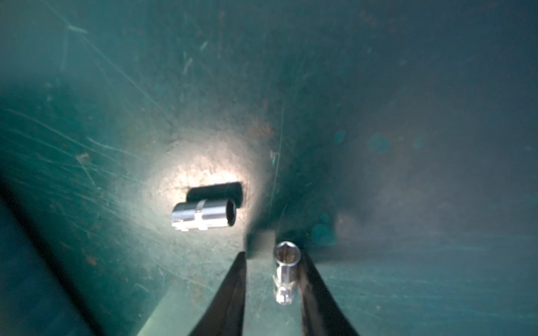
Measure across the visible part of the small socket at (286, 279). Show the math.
True size ≈ 3.0 cm
Endpoints: (285, 304), (288, 241)
Apparent size = sqrt((288 - 285)^2 + (304 - 241)^2) = 63 px
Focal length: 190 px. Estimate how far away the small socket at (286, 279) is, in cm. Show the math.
Distance = focal length * true size / apparent size = 190 * 3.0 / 63 = 9.0 cm
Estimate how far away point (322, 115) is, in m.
0.07
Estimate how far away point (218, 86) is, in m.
0.07
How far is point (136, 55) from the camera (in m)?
0.07
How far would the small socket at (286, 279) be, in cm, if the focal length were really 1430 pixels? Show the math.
Distance = focal length * true size / apparent size = 1430 * 3.0 / 63 = 68.1 cm
